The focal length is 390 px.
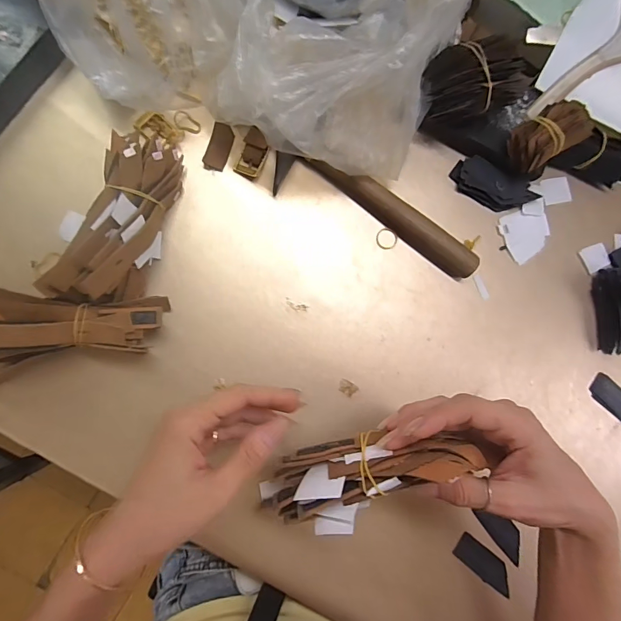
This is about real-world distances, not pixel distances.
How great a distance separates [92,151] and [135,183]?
74mm

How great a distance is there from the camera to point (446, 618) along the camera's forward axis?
0.336 metres

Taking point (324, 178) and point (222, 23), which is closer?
point (222, 23)

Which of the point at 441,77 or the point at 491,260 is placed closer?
the point at 441,77

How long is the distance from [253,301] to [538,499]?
0.814ft

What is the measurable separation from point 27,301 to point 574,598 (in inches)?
16.85

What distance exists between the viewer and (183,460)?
22.9 centimetres

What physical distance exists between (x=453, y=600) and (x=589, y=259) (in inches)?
13.66

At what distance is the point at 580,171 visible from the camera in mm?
393

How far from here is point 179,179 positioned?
338 millimetres

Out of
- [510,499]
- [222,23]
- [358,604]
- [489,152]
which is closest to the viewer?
[510,499]

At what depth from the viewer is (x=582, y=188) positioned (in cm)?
39.8

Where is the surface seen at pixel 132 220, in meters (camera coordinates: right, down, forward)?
(-0.131, -0.066, 0.288)

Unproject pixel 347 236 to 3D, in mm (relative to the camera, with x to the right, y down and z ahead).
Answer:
(34, -67, 355)

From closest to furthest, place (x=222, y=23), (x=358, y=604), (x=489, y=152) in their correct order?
(x=222, y=23), (x=358, y=604), (x=489, y=152)

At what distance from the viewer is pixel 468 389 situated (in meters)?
0.361

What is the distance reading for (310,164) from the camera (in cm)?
35.9

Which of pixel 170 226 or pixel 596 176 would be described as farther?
pixel 596 176

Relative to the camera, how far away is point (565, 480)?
0.798 feet

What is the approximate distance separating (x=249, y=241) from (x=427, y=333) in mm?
182

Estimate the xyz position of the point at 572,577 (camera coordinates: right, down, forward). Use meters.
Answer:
(0.177, 0.181, 0.264)

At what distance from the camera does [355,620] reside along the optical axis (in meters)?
0.331

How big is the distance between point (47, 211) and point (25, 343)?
12.3 cm
